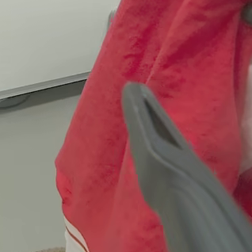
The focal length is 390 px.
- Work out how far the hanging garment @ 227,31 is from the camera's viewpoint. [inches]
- Somewhere near 7.1 in.
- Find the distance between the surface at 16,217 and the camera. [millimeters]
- The surface at 16,217 sits about 678 mm away.
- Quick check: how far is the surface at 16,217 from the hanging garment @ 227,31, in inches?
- Around 23.1 in.
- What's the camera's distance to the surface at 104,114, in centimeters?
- About 23.5 cm.
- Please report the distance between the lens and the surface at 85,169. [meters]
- Close to 0.253 m.
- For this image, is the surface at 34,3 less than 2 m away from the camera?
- Yes
